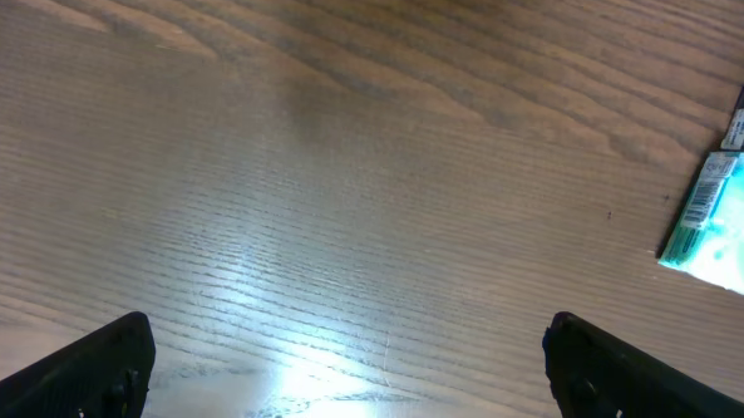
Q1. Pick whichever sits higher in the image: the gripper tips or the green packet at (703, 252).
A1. The green packet at (703, 252)

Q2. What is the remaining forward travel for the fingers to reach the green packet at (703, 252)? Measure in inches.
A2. Around 4.9 in

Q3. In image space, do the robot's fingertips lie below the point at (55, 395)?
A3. No

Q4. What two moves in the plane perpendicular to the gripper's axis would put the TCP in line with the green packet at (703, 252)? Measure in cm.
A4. 20.8 cm to the right, then 6.2 cm down

